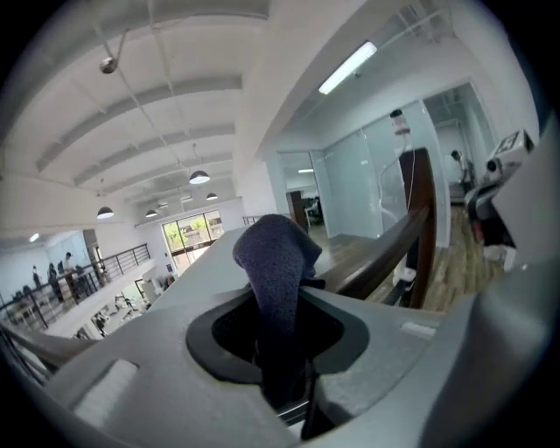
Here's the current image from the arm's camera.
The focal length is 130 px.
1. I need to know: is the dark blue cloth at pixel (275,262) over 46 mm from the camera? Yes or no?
yes
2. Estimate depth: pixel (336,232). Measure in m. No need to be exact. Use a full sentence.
The range from the camera to pixel (336,232) is 3.47 m.
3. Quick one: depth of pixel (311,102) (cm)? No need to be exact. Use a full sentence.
Looking through the camera, pixel (311,102) is about 238 cm away.
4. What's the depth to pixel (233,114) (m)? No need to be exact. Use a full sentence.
From where the picture was taken, pixel (233,114) is about 2.65 m away.
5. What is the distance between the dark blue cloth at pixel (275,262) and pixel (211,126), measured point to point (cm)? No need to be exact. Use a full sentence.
The direct distance between the dark blue cloth at pixel (275,262) and pixel (211,126) works out to 414 cm.
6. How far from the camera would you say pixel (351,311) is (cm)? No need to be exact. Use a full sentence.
The depth of pixel (351,311) is 6 cm.
